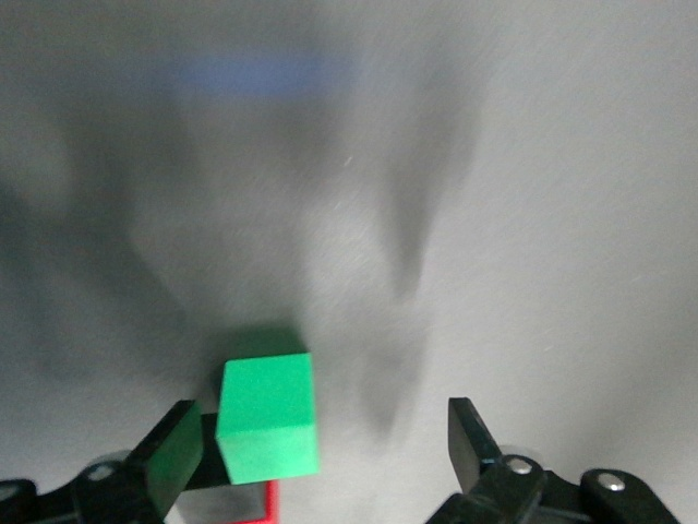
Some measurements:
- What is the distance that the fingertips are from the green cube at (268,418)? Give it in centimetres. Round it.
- approximately 3 centimetres
